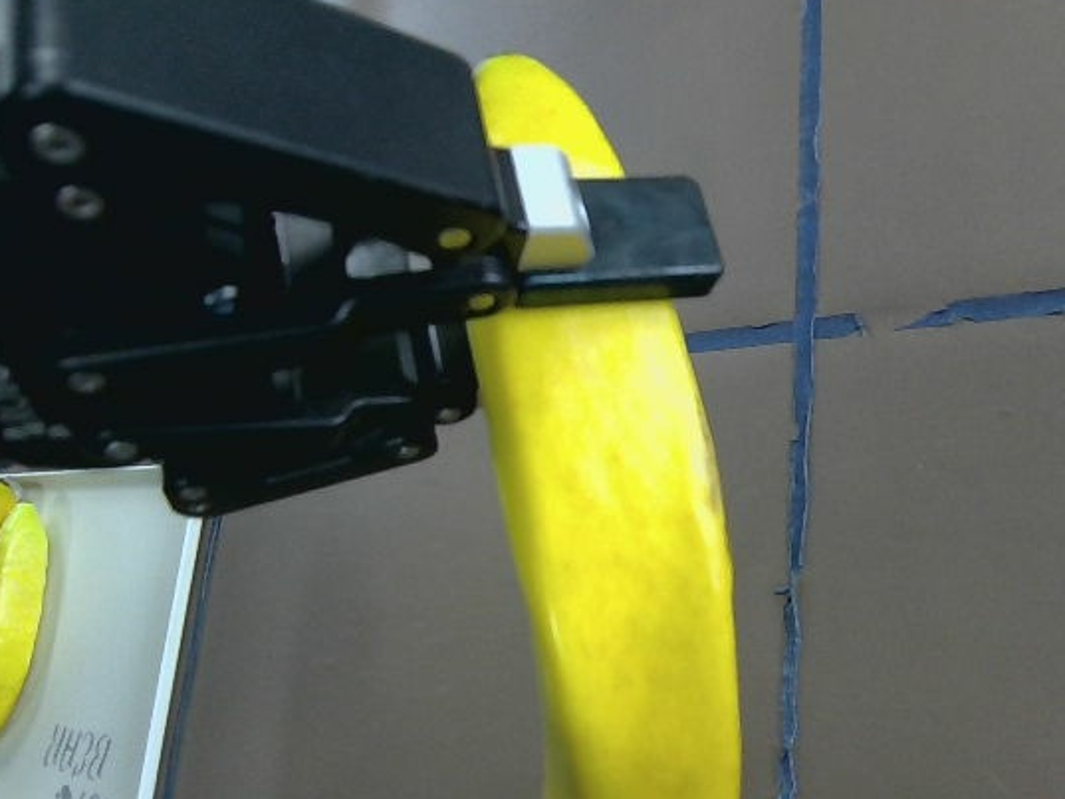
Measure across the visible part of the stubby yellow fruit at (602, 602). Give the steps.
Real size ≈ 3.5 cm
Edge pixels: (529, 610), (731, 590)
Size in the image = √((731 - 529)² + (610 - 590)²) = 203 px
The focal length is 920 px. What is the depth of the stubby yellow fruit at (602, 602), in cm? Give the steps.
Distance from the camera = focal length × real size / size in the image = 920 × 3.5 / 203 = 15.9 cm
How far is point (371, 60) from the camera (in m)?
0.136
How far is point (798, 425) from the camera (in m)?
0.387
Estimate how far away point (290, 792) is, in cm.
50.3
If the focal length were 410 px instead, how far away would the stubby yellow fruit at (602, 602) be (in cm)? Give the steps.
Distance from the camera = focal length × real size / size in the image = 410 × 3.5 / 203 = 7.1 cm
